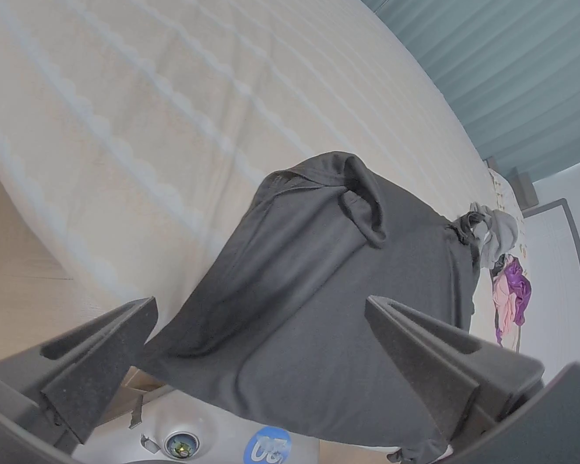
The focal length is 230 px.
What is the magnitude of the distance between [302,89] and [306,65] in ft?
0.222

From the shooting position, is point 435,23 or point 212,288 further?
point 435,23

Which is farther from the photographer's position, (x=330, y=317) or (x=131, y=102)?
(x=330, y=317)

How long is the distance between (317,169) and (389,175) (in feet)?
0.559

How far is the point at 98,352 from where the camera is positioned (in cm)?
5.2

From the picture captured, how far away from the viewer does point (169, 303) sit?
0.156m

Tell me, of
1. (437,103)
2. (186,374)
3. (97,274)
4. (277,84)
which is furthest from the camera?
(437,103)

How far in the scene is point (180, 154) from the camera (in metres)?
0.174

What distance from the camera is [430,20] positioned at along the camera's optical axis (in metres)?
0.877

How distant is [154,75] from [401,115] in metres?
0.514

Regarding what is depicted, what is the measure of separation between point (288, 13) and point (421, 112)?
0.486 meters

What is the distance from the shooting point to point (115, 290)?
13.9cm

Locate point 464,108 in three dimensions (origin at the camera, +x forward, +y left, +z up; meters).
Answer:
(1.197, -1.220, 0.766)

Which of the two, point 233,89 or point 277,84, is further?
point 277,84

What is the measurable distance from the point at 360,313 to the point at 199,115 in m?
0.269

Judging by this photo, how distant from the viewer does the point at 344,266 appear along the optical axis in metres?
0.249

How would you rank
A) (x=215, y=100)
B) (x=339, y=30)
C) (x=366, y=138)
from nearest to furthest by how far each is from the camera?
1. (x=215, y=100)
2. (x=366, y=138)
3. (x=339, y=30)

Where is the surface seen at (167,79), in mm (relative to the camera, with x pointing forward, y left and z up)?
(173, 120, 149)

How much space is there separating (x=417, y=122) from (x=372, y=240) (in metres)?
0.455

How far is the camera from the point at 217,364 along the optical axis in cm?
16.5

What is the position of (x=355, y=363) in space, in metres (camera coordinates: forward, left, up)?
(0.235, -0.074, -0.146)

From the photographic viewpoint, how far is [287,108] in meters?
0.257

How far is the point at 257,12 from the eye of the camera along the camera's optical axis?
0.900 feet
